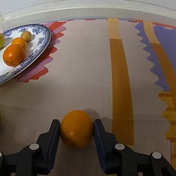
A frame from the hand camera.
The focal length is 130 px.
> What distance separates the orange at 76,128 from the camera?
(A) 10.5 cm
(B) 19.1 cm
A
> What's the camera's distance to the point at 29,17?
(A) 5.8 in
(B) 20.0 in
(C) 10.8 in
C
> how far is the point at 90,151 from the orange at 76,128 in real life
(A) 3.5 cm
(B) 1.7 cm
A
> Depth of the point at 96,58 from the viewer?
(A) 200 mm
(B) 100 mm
A
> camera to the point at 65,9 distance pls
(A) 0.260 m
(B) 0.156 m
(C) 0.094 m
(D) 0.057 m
A
